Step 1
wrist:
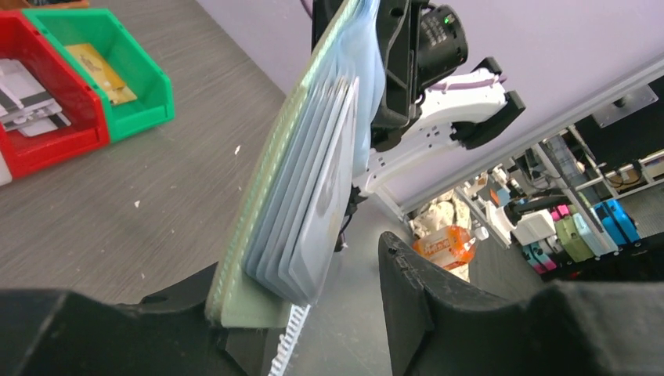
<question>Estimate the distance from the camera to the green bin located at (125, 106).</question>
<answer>Close to 0.540 m.</answer>
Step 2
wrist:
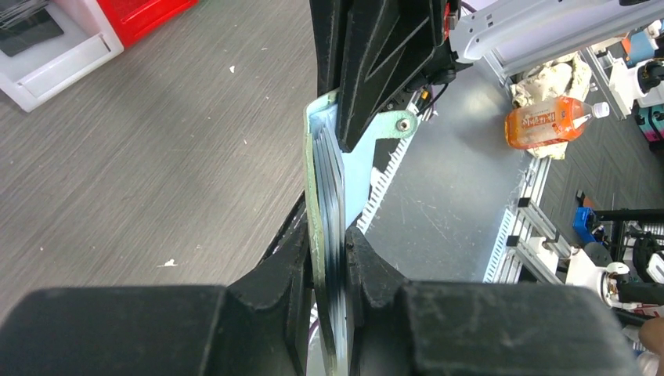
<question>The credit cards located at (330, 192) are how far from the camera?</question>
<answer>Approximately 0.117 m.</answer>
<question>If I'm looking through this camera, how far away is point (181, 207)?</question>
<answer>0.432 m, roughly.</answer>
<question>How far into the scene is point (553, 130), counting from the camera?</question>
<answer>Around 0.754 m.</answer>
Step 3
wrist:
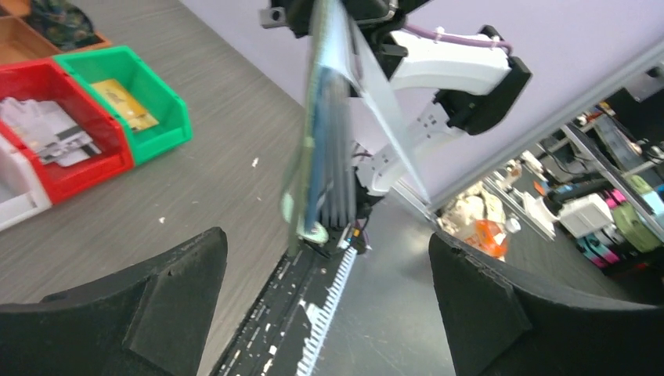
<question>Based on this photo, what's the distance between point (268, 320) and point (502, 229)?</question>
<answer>Close to 0.609 m.</answer>
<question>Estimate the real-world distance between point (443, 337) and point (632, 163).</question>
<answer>Roughly 5.545 m.</answer>
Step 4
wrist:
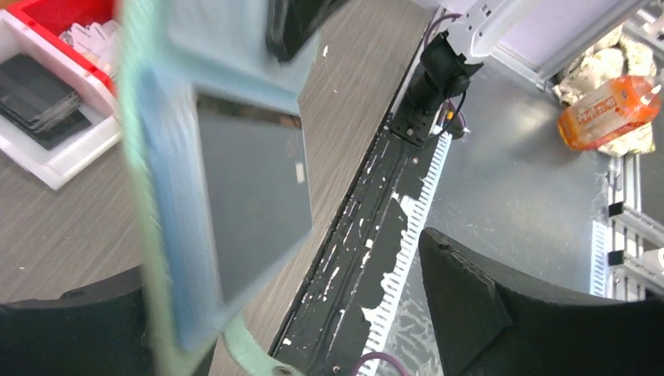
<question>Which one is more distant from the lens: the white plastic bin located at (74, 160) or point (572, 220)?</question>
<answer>Point (572, 220) is the farther one.</answer>
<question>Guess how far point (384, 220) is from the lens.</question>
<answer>The depth is 0.525 m.</answer>
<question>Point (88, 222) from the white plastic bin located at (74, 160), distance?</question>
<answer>The distance is about 0.074 m.</answer>
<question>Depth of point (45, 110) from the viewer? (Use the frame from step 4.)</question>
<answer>I'd say 0.410 m.</answer>
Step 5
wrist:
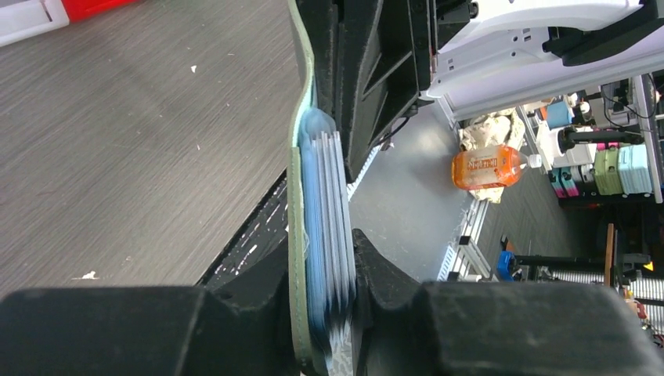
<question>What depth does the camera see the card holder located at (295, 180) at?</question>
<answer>Roughly 0.095 m from the viewpoint.</answer>
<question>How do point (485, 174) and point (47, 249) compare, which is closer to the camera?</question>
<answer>Closer: point (47, 249)</answer>
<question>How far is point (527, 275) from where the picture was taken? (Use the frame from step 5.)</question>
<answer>Depth: 4.226 m.</answer>
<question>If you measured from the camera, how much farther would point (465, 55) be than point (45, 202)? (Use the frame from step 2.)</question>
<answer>Point (465, 55) sits 0.158 m further back.</answer>
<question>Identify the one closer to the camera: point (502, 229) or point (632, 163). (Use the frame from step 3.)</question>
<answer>Point (502, 229) is in front.</answer>
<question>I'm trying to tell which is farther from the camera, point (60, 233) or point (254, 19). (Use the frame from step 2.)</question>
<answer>point (254, 19)</answer>
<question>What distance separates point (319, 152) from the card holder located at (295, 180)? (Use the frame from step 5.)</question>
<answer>About 0.011 m, straight-line.</answer>
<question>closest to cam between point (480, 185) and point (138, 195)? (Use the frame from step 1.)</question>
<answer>Going with point (138, 195).</answer>
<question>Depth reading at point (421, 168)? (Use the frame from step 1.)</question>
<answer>Point (421, 168) sits about 0.939 m away.</answer>
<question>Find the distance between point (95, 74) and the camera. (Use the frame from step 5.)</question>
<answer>Somewhere near 0.372 m.</answer>
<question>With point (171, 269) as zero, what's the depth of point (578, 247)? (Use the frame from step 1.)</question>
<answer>About 3.959 m further away.</answer>
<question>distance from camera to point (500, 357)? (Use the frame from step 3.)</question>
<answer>0.084 m from the camera.</answer>
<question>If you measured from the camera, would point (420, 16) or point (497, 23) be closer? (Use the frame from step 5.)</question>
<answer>Going with point (420, 16).</answer>
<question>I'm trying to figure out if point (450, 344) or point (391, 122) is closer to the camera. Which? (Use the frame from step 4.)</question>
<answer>That's point (450, 344).</answer>
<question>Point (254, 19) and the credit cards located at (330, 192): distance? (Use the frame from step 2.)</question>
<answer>Best guess: 0.486 m.</answer>
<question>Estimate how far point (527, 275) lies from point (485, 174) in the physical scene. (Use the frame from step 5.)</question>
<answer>About 4.130 m, straight-line.</answer>
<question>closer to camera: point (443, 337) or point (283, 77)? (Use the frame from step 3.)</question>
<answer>Point (443, 337) is nearer.</answer>
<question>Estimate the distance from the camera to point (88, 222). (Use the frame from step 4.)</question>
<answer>It's roughly 0.404 m from the lens.</answer>
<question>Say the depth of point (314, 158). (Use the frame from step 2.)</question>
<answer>I'd say 0.118 m.</answer>
